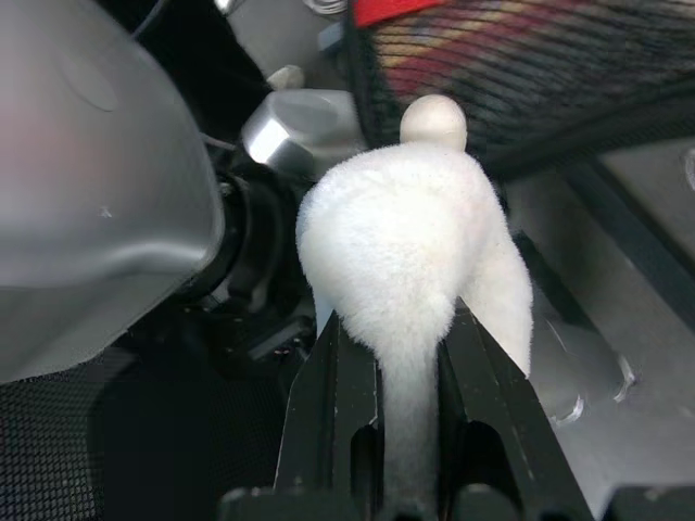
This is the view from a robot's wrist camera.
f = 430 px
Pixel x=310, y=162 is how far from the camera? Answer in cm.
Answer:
Approximately 33.5 centimeters.
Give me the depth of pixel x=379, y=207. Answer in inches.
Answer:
Approximately 2.9 inches.
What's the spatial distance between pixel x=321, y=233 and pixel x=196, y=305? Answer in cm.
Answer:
Approximately 15.4 centimeters.
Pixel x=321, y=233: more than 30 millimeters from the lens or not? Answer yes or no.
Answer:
Yes.
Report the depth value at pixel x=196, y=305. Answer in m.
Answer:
Approximately 0.212 meters.
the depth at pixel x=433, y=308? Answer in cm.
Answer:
Approximately 7.1 centimeters.
